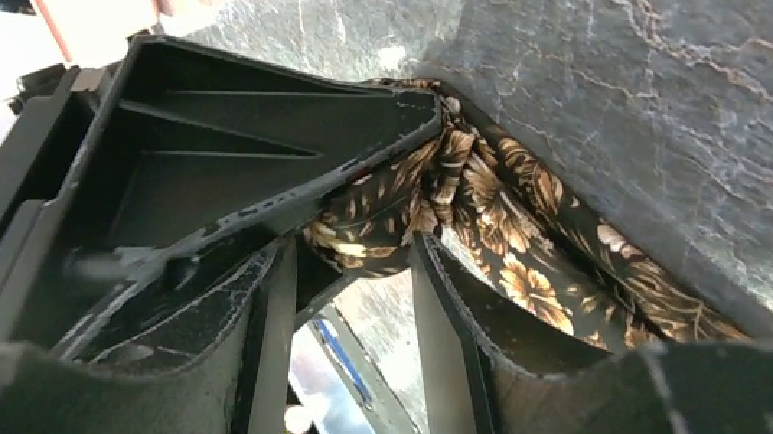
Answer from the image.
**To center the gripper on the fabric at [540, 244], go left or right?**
right

